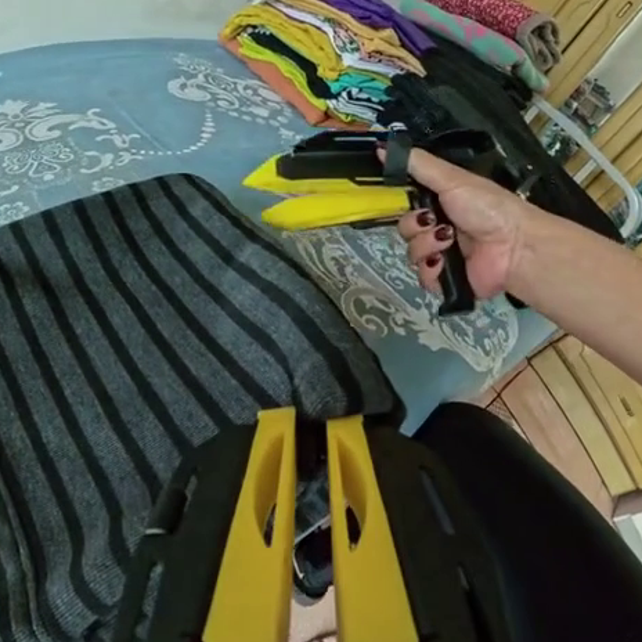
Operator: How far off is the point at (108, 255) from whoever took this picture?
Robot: Approximately 301 millimeters.
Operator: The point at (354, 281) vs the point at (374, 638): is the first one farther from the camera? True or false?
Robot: True.
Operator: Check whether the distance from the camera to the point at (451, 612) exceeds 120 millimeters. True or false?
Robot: False.
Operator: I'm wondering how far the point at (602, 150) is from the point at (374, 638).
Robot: Approximately 1674 millimeters.
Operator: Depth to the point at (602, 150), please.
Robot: Approximately 1174 millimeters.
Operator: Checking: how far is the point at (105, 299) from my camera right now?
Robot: Approximately 280 millimeters.
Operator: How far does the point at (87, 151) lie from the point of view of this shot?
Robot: Approximately 464 millimeters.
